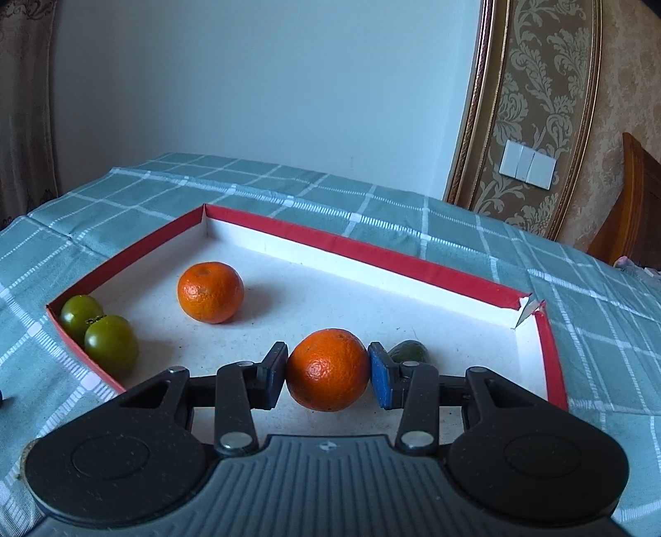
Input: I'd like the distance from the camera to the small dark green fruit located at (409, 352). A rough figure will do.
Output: It's 0.17 metres away.
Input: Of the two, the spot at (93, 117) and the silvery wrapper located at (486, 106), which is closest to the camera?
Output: I can't answer that: there isn't a silvery wrapper in the photo.
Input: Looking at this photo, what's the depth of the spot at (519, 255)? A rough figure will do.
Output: Roughly 0.38 metres from the viewpoint.
